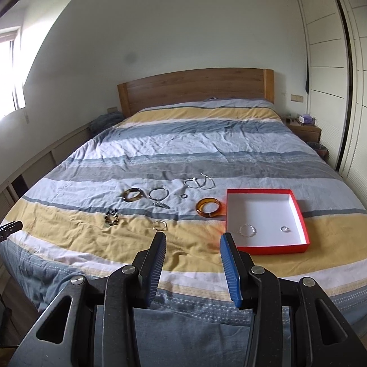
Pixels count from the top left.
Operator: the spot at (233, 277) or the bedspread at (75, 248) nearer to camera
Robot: the spot at (233, 277)
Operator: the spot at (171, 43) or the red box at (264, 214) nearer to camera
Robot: the red box at (264, 214)
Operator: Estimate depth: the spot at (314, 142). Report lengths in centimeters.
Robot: about 148.3 centimeters
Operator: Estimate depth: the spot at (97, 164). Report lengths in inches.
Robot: about 36.9 inches
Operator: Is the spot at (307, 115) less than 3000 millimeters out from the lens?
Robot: yes
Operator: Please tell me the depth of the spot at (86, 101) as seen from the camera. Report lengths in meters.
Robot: about 1.869 meters
